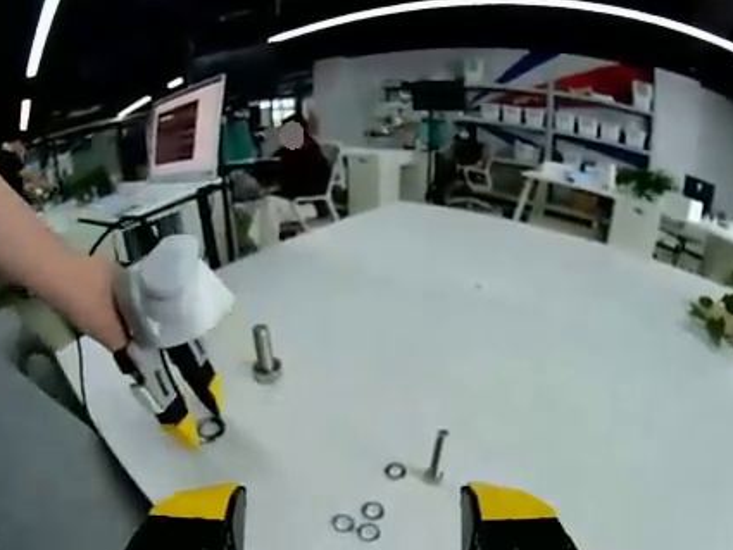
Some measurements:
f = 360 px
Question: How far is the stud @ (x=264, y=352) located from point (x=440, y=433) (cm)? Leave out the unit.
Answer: 22.1

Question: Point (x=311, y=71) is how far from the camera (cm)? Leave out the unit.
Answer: 608.3

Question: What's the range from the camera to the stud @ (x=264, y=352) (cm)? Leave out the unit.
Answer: 39.1

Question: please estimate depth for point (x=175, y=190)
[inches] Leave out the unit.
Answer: 28.4

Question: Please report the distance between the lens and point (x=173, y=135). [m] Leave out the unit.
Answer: 0.809

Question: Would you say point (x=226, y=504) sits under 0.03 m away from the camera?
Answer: no

